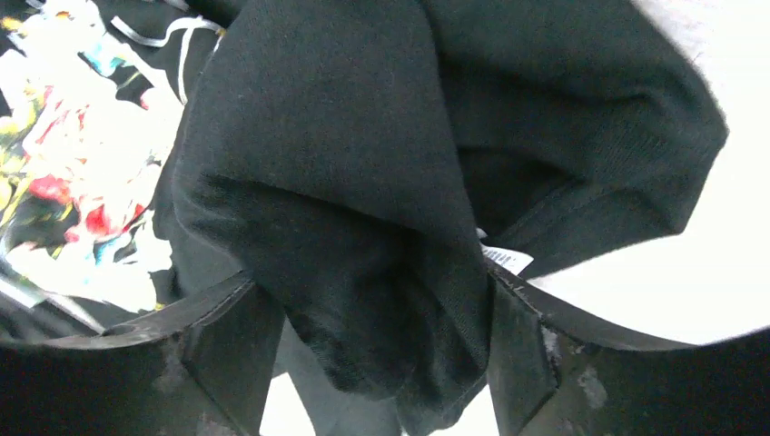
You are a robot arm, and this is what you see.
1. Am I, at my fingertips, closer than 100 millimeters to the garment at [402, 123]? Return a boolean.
true
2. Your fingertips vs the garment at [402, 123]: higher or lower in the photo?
lower
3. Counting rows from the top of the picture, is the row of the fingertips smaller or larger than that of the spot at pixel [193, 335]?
smaller
